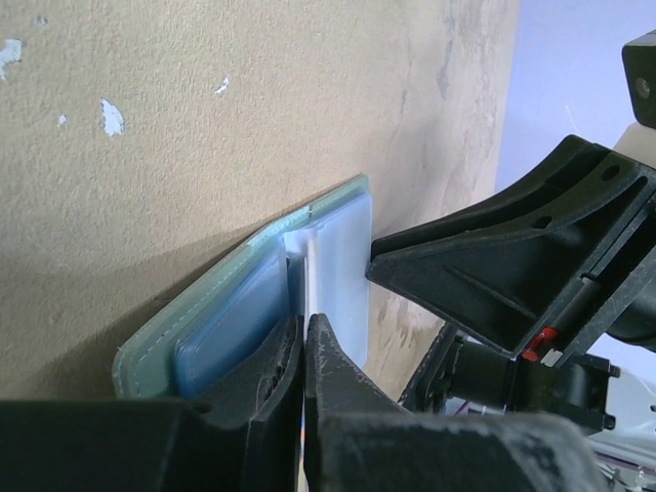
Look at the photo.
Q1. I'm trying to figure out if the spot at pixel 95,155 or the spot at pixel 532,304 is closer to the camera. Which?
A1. The spot at pixel 95,155.

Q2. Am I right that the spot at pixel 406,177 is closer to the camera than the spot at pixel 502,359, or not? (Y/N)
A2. Y.

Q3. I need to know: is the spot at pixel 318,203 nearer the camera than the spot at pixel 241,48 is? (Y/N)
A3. N.

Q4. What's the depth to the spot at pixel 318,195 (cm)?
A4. 17.9 centimeters.

